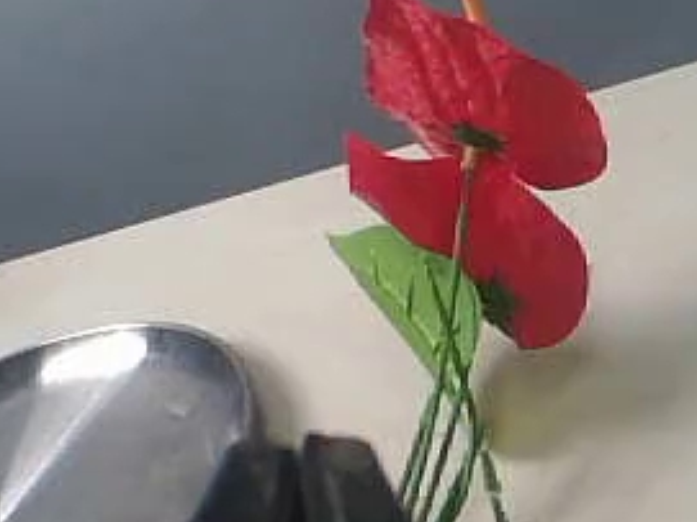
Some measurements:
Query: Along the viewing direction, how far away is pixel (x=304, y=487)? I need it in inches. Round it.
Result: 4
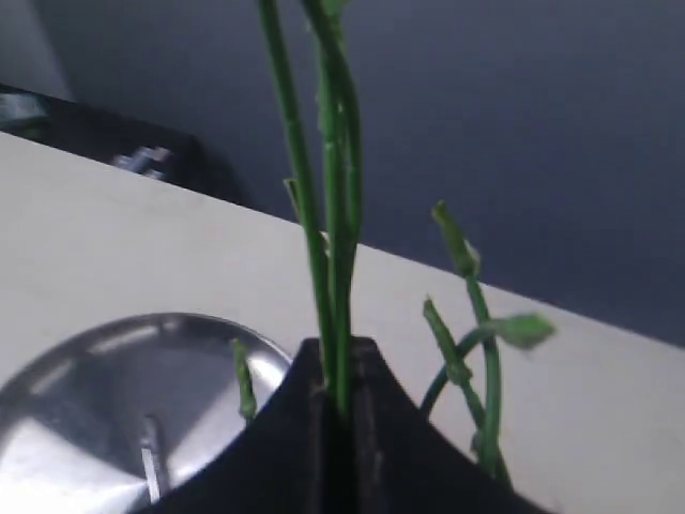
Query: Along the viewing direction, how far away is pixel (x=568, y=498)? I need it in inches. Round it.
Result: 14
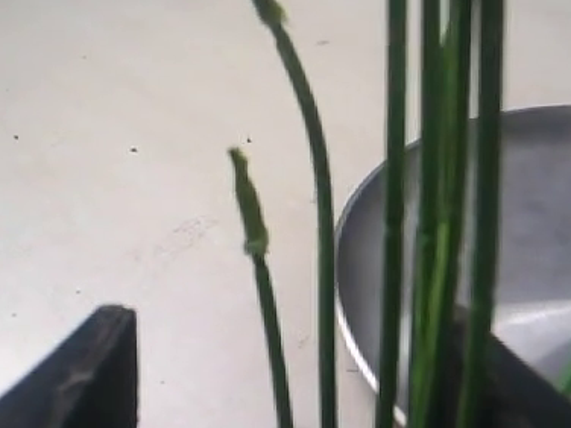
Query: Along the viewing direction, how far away is pixel (x=568, y=372)? I need it in inches. Round it.
Result: 11
